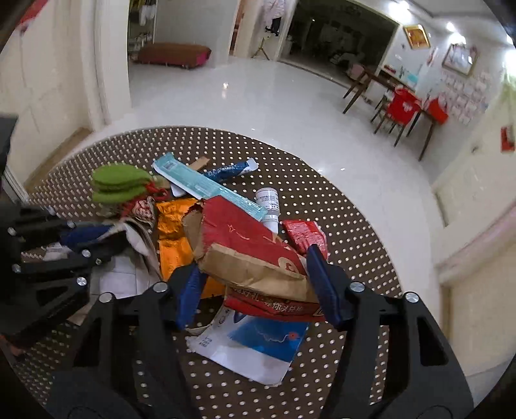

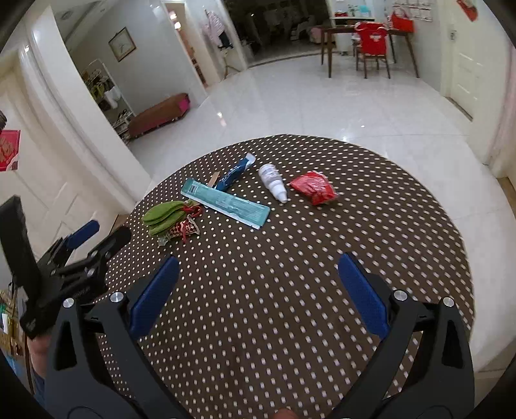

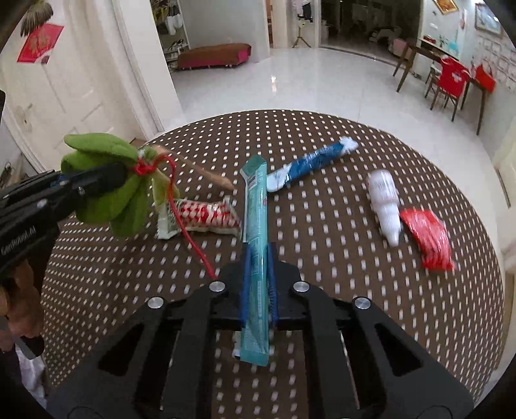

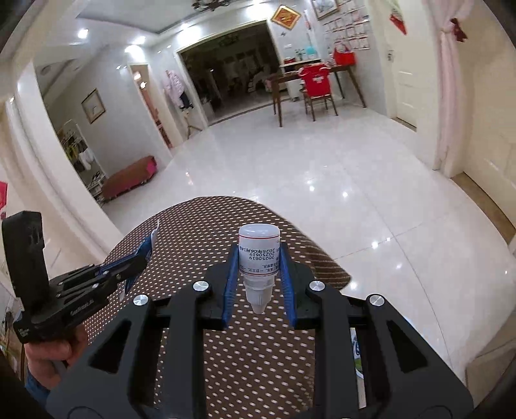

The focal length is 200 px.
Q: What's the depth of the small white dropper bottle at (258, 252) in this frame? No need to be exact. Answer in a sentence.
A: Judging by eye, the small white dropper bottle at (258, 252) is 11 cm from the camera.
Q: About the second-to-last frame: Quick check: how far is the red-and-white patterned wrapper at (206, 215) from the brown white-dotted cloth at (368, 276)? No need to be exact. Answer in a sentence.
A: The Euclidean distance from the red-and-white patterned wrapper at (206, 215) to the brown white-dotted cloth at (368, 276) measures 12 cm.
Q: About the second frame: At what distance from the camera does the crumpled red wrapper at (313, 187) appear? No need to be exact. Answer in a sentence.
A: The photo places the crumpled red wrapper at (313, 187) at a depth of 22 cm.
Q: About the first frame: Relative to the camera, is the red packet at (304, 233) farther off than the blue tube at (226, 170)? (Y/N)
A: N.
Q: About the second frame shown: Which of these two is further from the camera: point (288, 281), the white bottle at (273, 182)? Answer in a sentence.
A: When point (288, 281) and the white bottle at (273, 182) are compared by camera distance, the farther is the white bottle at (273, 182).
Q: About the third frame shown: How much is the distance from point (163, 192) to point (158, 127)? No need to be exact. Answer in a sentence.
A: The distance from point (163, 192) to point (158, 127) is 168 cm.
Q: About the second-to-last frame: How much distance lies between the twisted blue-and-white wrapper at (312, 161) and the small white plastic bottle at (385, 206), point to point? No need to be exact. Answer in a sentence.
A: The distance of the twisted blue-and-white wrapper at (312, 161) from the small white plastic bottle at (385, 206) is about 7 cm.
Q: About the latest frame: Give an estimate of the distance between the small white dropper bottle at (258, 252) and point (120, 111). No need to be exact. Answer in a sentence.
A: The 3D distance between the small white dropper bottle at (258, 252) and point (120, 111) comes to 357 cm.
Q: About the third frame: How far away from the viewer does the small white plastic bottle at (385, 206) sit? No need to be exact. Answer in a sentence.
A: The photo places the small white plastic bottle at (385, 206) at a depth of 13 cm.
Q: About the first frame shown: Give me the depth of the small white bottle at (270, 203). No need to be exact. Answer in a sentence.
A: Along the camera's viewing axis, the small white bottle at (270, 203) is 20 cm out.
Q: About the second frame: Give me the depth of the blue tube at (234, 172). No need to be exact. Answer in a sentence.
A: The camera's distance to the blue tube at (234, 172) comes out to 29 cm.
